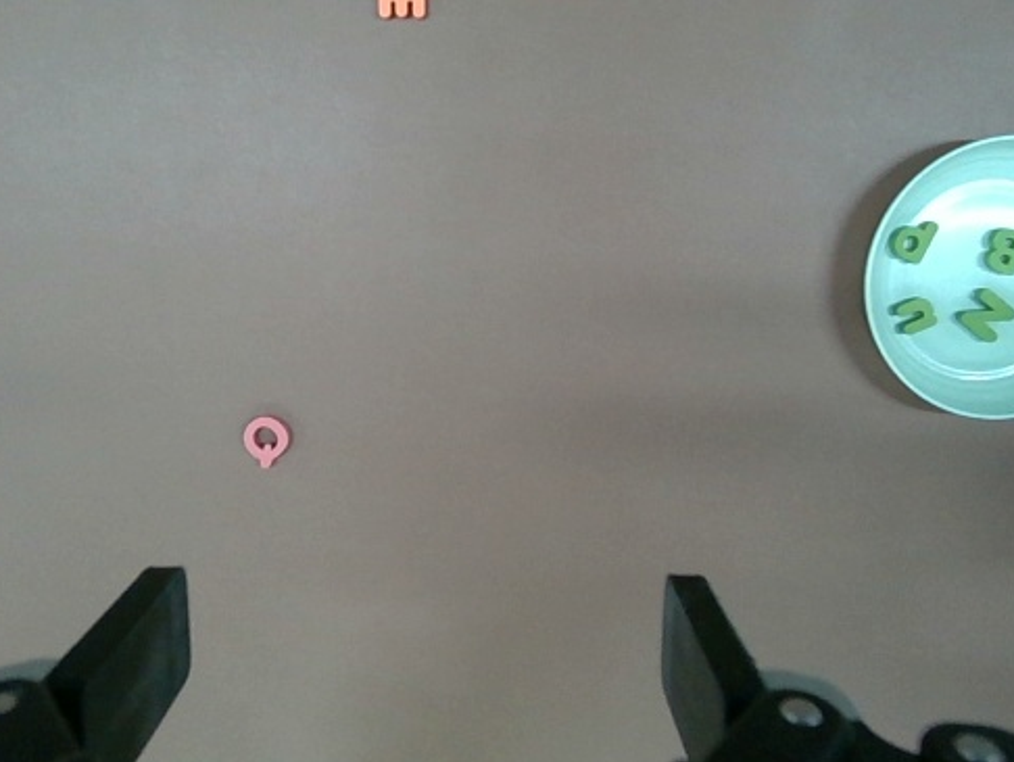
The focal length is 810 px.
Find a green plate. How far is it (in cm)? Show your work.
Position in the image: (1002, 268)
Endpoints: (1001, 138), (1001, 418)
Size in pixels = 418 - 138 = 280 px
Real size ≈ 19.7 cm
Distance from the camera = focal length × real size / size in pixels = 810 × 19.7 / 280 = 57.0 cm
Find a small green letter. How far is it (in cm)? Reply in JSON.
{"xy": [910, 241], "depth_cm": 57.1}
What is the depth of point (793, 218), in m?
0.580
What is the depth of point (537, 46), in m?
0.565
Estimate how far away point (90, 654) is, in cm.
11.8
